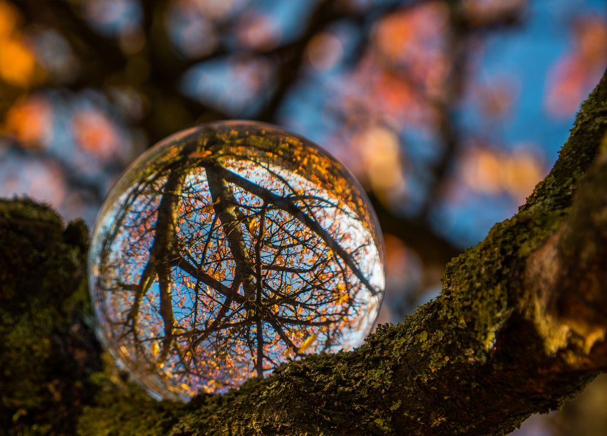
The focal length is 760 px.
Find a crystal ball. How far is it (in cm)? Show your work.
Pixel: (232, 259)
Opposite edges: (96, 308), (373, 211)
Apparent size = sqrt((373 - 96)**2 + (308 - 211)**2) = 293 px
True size ~ 8.0 cm
Depth = focal length * true size / apparent size = 760 * 8.0 / 293 = 20.8 cm
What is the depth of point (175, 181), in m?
0.21
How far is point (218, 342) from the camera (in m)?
0.20
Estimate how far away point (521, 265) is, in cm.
16.0
